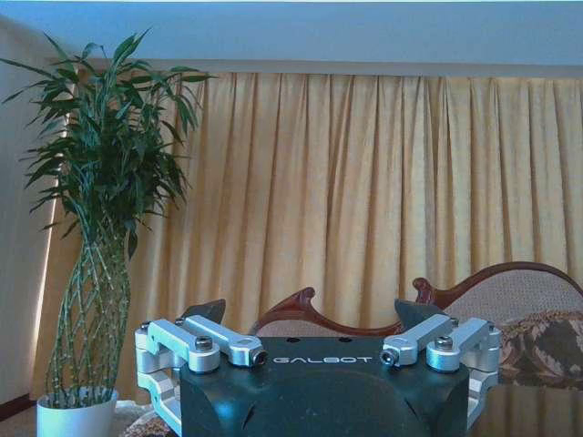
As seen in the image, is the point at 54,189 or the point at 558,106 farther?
the point at 558,106

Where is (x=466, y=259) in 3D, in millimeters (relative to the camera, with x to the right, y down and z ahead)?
(1117, 233, 2296)

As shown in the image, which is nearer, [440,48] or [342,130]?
[440,48]

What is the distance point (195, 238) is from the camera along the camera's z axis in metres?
2.403

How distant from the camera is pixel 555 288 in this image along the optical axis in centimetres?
169.1

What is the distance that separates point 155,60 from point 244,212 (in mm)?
1161

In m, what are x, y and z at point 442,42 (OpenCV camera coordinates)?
(0.834, -1.015, 1.987)

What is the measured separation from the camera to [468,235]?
2.315m

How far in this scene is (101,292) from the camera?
167.4 cm

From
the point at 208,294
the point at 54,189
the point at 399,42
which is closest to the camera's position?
the point at 54,189

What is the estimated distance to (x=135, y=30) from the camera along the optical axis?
1988 mm

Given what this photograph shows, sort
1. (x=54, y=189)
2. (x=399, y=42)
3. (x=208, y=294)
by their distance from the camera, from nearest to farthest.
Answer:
(x=54, y=189), (x=399, y=42), (x=208, y=294)

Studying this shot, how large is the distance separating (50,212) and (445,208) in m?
2.679

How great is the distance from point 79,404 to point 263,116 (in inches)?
77.29

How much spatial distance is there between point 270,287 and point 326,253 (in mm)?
430

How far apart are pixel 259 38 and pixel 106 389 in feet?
6.627

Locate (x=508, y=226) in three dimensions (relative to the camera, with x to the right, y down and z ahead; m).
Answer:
(1.410, 0.017, 2.329)

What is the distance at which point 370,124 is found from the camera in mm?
2452

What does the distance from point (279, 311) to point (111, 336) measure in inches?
32.11

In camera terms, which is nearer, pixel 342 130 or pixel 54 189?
pixel 54 189

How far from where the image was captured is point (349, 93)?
98.15 inches

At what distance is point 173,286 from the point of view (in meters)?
2.357

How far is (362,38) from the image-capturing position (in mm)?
1996
